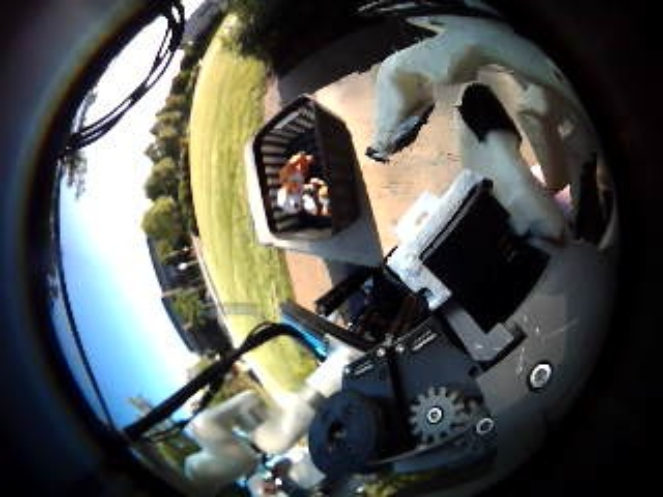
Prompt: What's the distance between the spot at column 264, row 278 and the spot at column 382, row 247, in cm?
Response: 241.5 cm

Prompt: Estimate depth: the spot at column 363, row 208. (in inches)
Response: 16.9 in

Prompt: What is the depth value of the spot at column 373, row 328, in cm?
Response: 53.4 cm

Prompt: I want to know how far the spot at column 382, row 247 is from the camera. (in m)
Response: 0.435 m

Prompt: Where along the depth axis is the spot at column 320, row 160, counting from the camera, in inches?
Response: 18.1 in

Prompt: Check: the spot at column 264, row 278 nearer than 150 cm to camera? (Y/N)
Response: N

